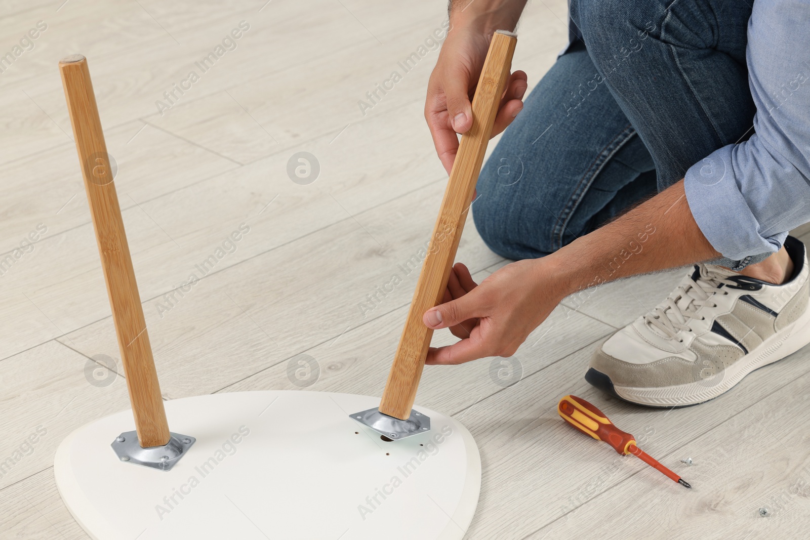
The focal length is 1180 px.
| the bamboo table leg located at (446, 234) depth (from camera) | 119 cm |
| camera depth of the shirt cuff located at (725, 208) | 116 cm |
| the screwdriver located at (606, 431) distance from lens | 126 cm |
